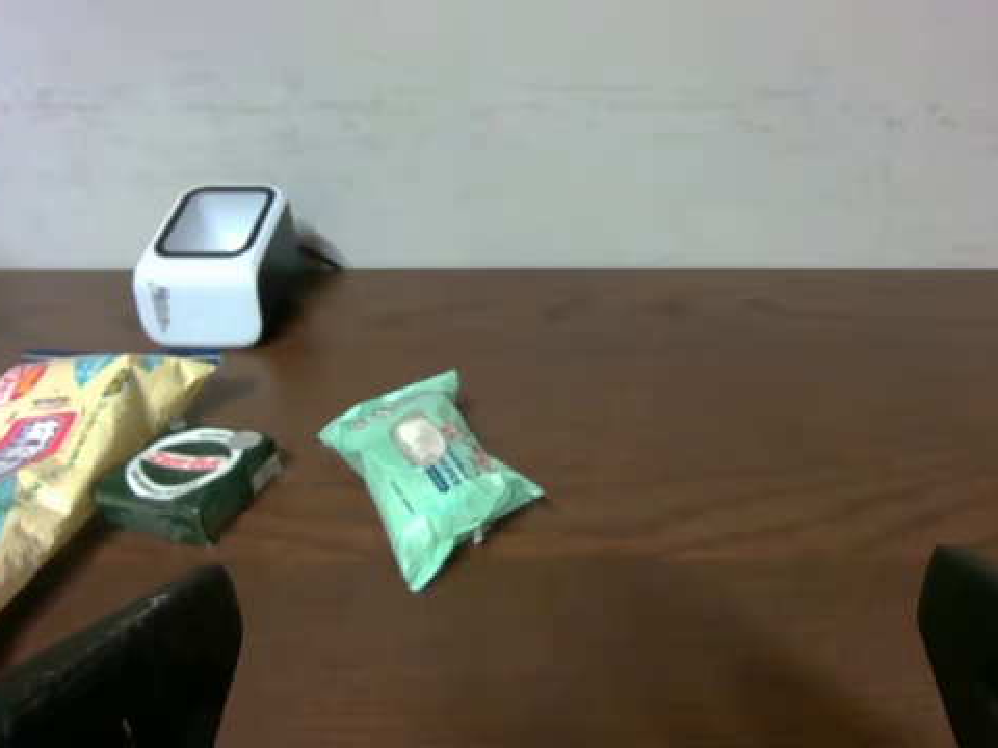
Query: Tell me how far into the scene the small dark green packet sits, measured from the camera.
Result: about 32.5 cm
Query: Compute the lateral displacement of the pale green plastic pack from the center of the fingertips.
Result: left: 5.9 cm
Query: Sideways adjustment for the small dark green packet?
Result: left: 18.7 cm
Query: In gripper-forward terms, how far away is the pale green plastic pack from the tips?
Result: about 19.4 cm
